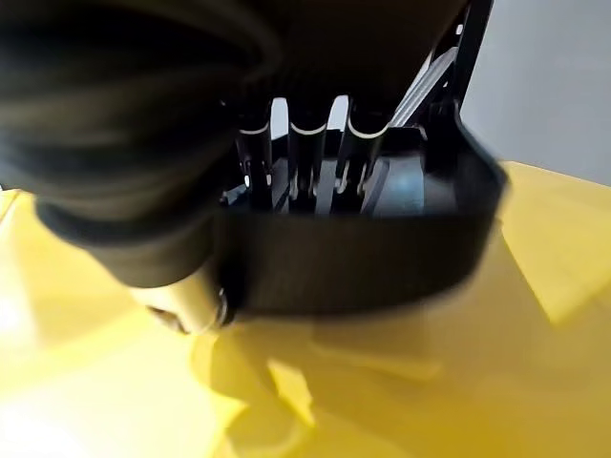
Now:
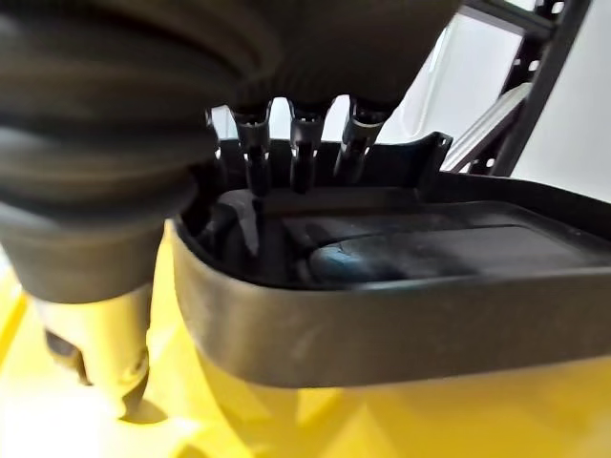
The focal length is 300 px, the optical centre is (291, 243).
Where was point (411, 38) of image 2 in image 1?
on the gripper
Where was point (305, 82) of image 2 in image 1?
on the gripper
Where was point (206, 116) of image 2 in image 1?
on the gripper
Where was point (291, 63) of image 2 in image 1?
on the gripper
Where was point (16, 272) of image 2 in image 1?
on the gripper
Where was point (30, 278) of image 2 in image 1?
on the gripper
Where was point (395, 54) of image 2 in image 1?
on the gripper
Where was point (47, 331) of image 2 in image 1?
on the gripper
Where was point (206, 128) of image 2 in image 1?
on the gripper
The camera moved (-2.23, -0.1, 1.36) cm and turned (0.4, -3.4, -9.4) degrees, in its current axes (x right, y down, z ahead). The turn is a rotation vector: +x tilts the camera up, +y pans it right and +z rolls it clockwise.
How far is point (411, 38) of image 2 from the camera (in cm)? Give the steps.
Match in image 1: it moves with the camera, so can't triangulate
Depth by eye ≈ 7.0 cm
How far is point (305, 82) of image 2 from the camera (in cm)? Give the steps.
Match in image 1: it moves with the camera, so can't triangulate
Depth by eye ≈ 7.7 cm
